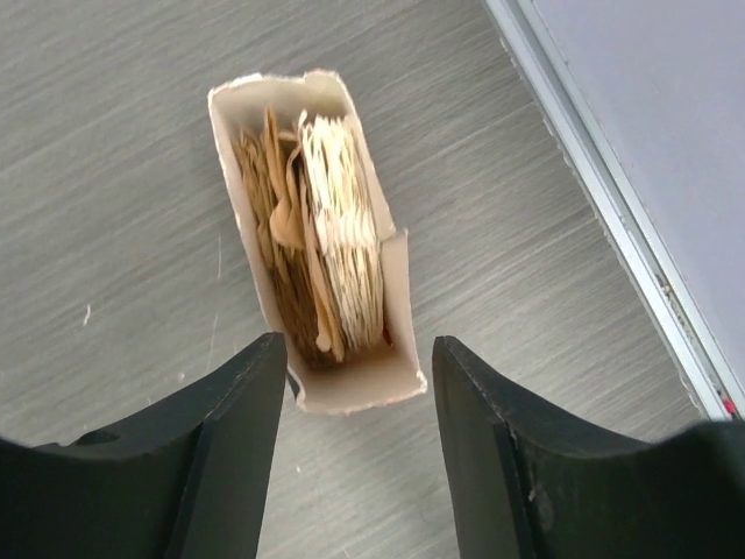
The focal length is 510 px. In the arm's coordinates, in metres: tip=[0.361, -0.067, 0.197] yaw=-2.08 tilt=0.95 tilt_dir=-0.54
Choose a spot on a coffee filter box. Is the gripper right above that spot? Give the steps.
Coffee filter box: pixel (377, 379)
Spot straight below the gripper: (352, 339)
Gap right in the picture ≈ 0.010 m
Gap up in the picture ≈ -0.016 m
Picture right, in the arm's axes = (cos(yaw), sin(yaw)) = (cos(-2.08), sin(-2.08)) = (-0.487, -0.873)
Picture up, in the arm's axes = (-sin(yaw), cos(yaw)) = (0.873, -0.487)
Move = gap right × picture right + gap up × picture up = 0.010 × (-0.487, -0.873) + (-0.016) × (0.873, -0.487) = (-0.019, -0.001) m
Target = tip + move = (0.361, -0.067) + (-0.019, -0.001) = (0.342, -0.068) m
Distance to move = √((-0.019)² + (-0.001)²) = 0.019 m
Lined up (within 0.02 m)? 0.019 < 0.02, so yes
